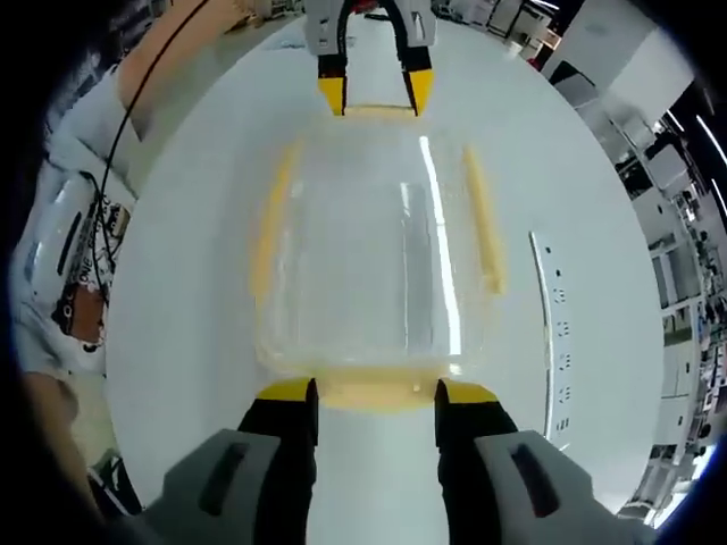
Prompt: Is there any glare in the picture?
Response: Yes, bright white streaks of reflected light show on the clear plastic surface.

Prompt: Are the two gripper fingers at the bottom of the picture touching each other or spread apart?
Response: Spread apart

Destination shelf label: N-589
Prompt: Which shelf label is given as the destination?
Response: The destination shelf label is N-589.

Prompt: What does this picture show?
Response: A wide-angle view of a white table with a clear plastic container with yellow edge pieces on it, and gripper fingers at the top and bottom.

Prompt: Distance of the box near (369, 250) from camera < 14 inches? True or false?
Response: True.

